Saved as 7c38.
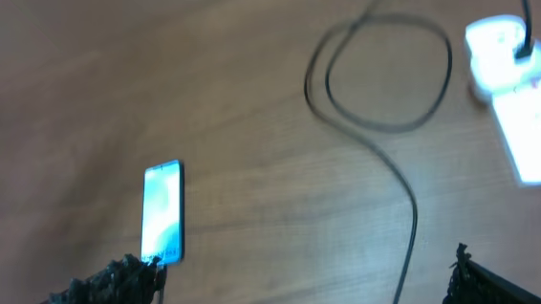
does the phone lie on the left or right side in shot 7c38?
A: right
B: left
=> B
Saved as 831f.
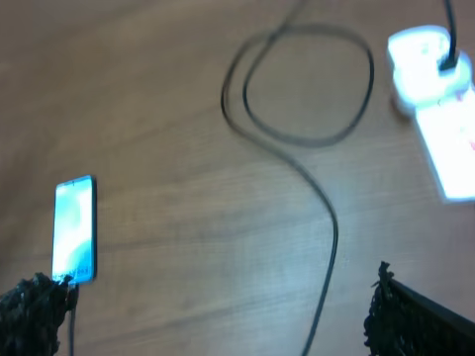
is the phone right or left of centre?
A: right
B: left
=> B
